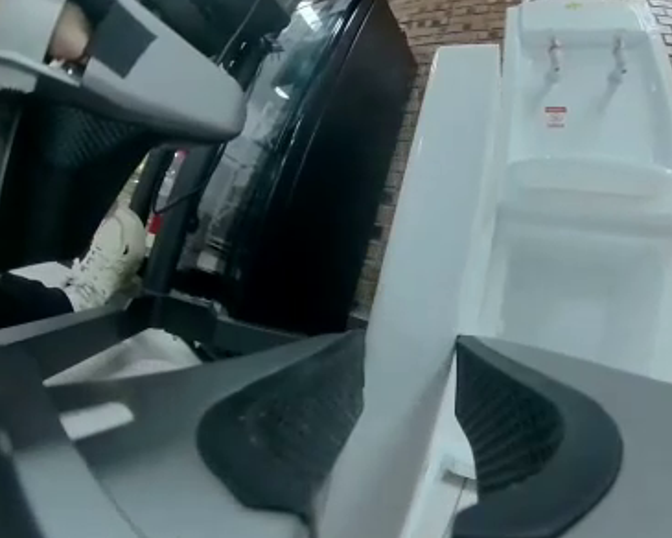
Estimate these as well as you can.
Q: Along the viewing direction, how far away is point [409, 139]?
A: ~83.2 cm
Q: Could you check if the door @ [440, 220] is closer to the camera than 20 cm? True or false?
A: true
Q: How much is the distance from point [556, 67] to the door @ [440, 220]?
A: ~42.0 cm
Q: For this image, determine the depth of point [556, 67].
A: ~25.8 cm
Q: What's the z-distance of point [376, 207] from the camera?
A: ~82.8 cm
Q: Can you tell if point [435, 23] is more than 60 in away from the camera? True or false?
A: false
